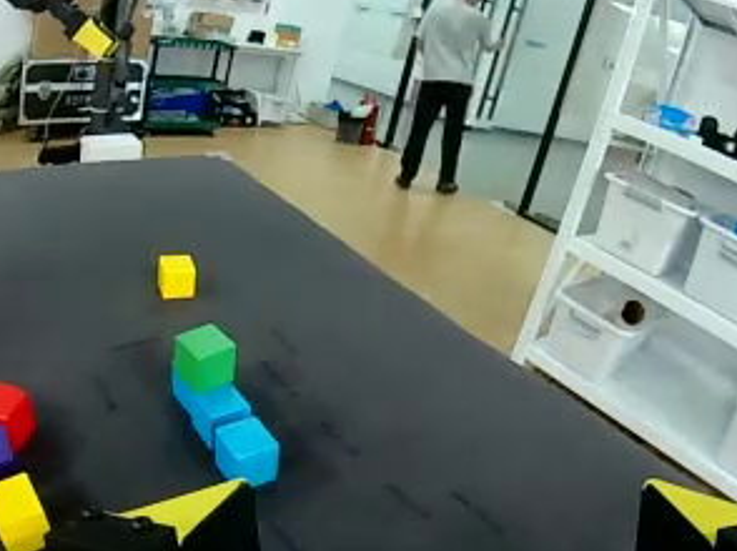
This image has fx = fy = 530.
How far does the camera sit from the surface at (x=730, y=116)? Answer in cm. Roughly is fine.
about 147 cm
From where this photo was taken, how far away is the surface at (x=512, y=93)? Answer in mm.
about 3551 mm
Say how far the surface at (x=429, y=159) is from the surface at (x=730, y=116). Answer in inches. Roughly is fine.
about 110 in
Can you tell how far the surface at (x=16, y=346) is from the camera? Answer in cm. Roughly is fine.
about 36 cm
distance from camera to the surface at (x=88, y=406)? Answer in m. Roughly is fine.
about 0.33 m
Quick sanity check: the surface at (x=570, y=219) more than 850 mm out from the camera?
yes
